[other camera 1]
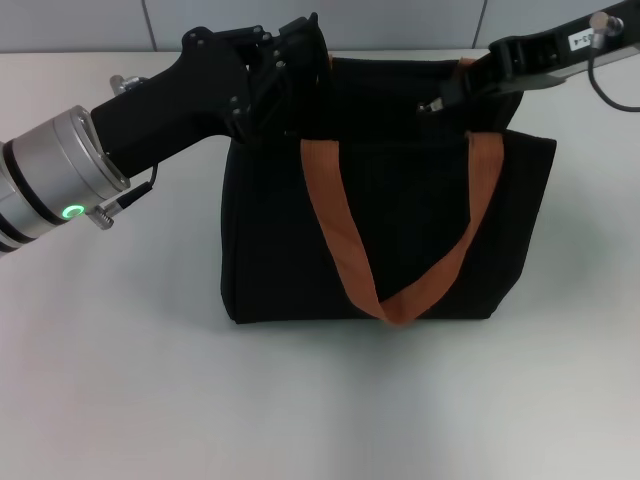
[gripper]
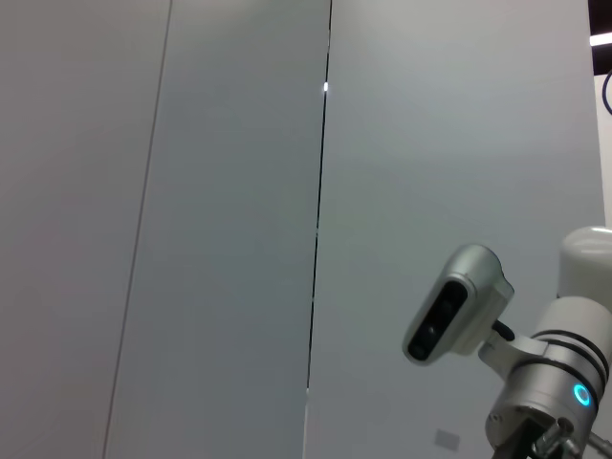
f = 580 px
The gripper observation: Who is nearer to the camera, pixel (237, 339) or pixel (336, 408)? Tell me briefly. The nearer one is pixel (237, 339).
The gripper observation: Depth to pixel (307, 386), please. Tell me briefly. Depth: 82.7 centimetres.
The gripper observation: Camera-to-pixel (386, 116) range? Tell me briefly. Roughly 88.2 centimetres.
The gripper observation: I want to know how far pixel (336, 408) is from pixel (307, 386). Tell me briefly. Approximately 5.0 centimetres.
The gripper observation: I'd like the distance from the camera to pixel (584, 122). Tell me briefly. Estimated at 77.2 centimetres.
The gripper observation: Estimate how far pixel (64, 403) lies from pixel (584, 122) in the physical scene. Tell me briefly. My estimate is 69.7 centimetres.
